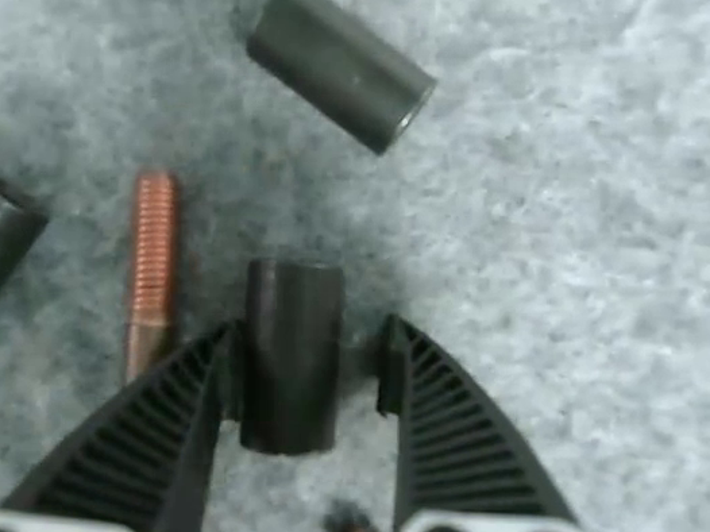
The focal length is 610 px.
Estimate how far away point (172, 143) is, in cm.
12.6
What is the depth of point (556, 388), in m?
0.121
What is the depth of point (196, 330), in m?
0.123
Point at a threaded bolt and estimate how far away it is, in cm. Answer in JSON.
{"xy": [153, 259], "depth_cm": 11.7}
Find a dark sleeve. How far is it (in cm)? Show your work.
Location: (292, 363)
Edge pixels: (285, 454), (297, 262)
Apparent span = √((297 − 285)² + (454 − 262)²) = 192 px
True span ≈ 3.4 cm
Distance from the camera = focal length × true span / apparent span = 610 × 3.4 / 192 = 10.8 cm
